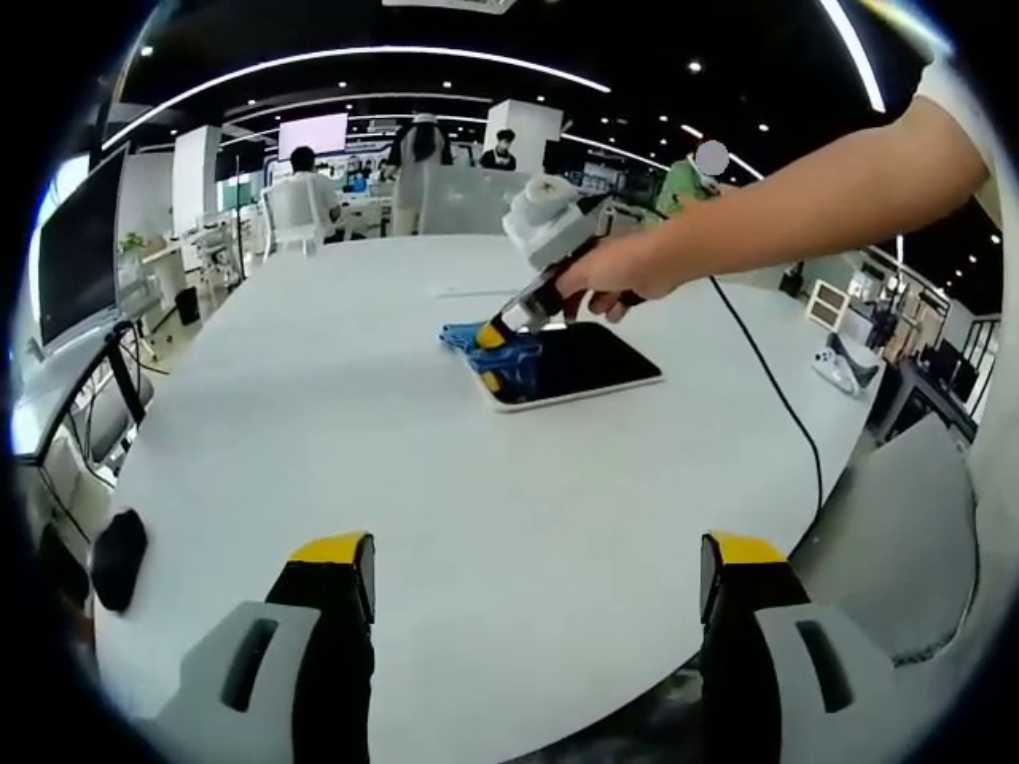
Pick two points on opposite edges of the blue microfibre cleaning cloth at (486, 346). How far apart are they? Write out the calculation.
Real size ≈ 13.1 cm
Edges: (442, 327), (536, 368)
Apparent size = √((536 − 442)² + (368 − 327)²) = 103 px
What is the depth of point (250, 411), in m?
0.273
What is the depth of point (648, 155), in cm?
476.2
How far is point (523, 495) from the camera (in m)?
0.255
